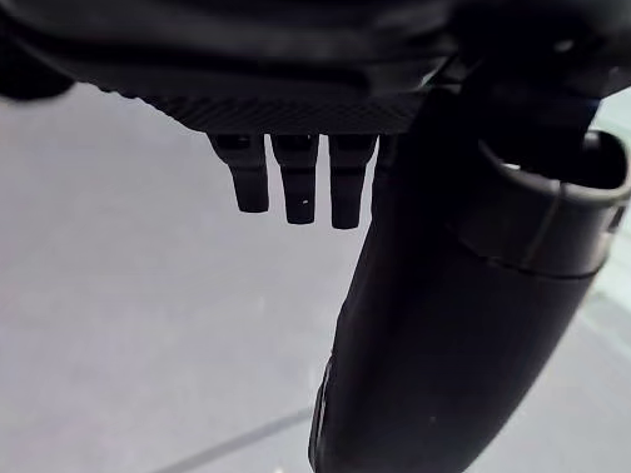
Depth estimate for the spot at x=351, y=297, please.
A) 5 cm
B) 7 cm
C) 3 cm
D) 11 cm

B) 7 cm

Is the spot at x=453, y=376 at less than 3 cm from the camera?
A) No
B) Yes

A) No

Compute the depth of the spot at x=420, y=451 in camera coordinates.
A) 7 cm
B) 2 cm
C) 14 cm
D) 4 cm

A) 7 cm

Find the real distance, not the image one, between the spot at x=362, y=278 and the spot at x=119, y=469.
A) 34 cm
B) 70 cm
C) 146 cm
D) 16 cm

B) 70 cm

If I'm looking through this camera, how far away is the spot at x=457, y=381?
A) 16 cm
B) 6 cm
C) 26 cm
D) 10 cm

B) 6 cm

